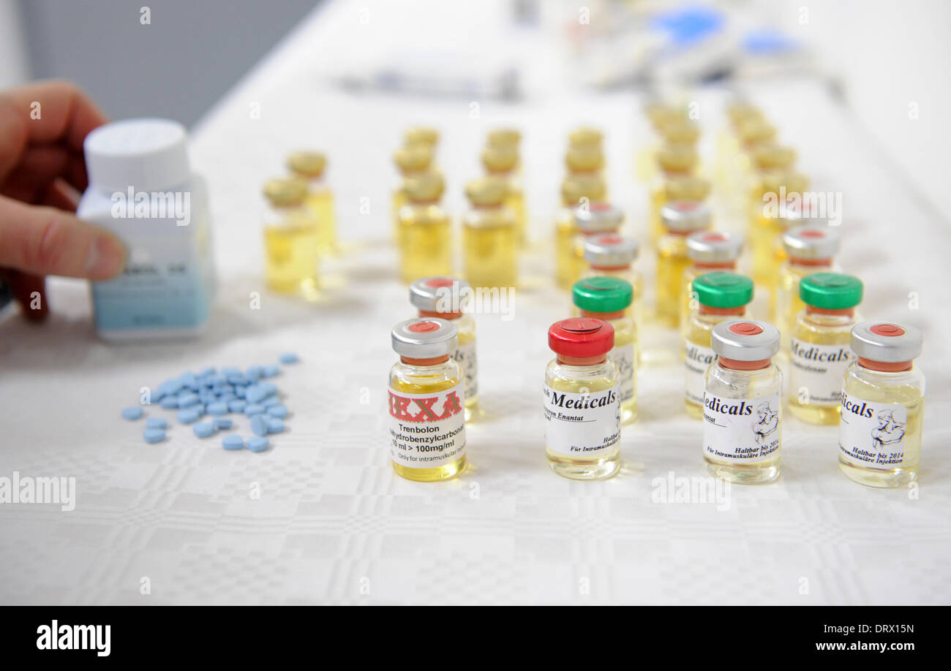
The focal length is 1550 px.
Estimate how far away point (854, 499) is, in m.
0.478
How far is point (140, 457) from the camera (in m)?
0.515
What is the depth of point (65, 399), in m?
0.560
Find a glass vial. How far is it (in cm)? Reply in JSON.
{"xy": [883, 407], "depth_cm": 47.1}
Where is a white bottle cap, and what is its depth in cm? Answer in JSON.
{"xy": [137, 155], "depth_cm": 59.4}
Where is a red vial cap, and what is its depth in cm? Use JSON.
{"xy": [581, 338], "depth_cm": 48.3}
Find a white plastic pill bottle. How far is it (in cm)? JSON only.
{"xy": [149, 231], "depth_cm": 59.3}
